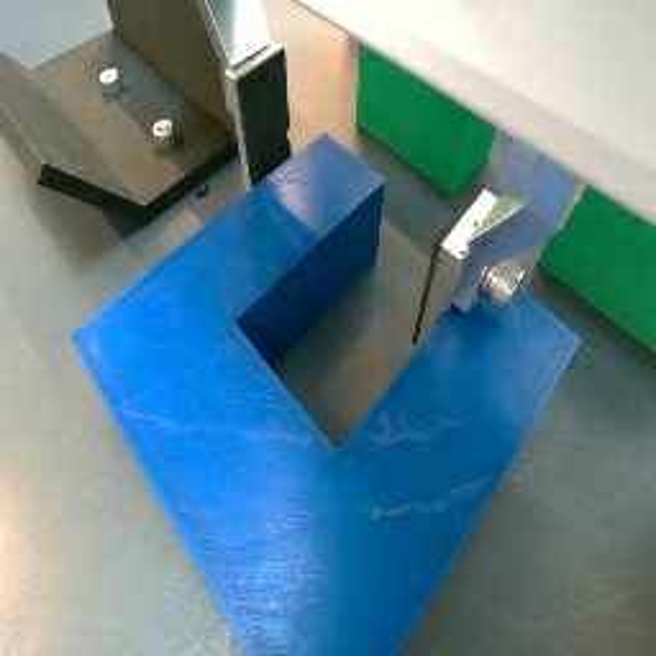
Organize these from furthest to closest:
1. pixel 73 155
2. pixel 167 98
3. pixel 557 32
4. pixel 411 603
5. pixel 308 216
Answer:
pixel 167 98
pixel 73 155
pixel 308 216
pixel 411 603
pixel 557 32

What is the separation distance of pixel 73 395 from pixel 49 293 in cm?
4.0

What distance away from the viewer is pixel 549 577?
11.0 cm

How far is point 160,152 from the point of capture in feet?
0.60

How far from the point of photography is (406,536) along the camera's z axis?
86 millimetres

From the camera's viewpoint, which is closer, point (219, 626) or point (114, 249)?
point (219, 626)

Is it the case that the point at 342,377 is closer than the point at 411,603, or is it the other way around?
the point at 411,603

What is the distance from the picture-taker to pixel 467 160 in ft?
0.56

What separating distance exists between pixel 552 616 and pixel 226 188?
0.17m

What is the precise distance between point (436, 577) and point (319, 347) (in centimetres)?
7.4

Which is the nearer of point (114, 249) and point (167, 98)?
point (114, 249)

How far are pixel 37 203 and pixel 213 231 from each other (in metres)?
0.11

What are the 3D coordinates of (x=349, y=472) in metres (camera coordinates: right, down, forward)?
(0.007, 0.025, 0.093)

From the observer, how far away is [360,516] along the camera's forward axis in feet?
0.29

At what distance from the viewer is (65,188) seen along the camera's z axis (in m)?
0.14

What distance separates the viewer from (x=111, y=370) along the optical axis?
105mm

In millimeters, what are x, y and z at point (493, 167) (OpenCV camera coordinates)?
(81, -56, 187)

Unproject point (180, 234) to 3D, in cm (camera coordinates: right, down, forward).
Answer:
(-5.9, -3.0, 16.9)

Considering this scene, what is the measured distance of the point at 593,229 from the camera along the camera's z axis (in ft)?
0.46

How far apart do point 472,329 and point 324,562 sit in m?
0.07

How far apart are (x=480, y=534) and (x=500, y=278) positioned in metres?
0.06

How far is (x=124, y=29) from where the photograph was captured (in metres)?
0.22

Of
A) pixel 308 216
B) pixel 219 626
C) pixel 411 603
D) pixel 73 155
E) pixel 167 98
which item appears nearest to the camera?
pixel 411 603
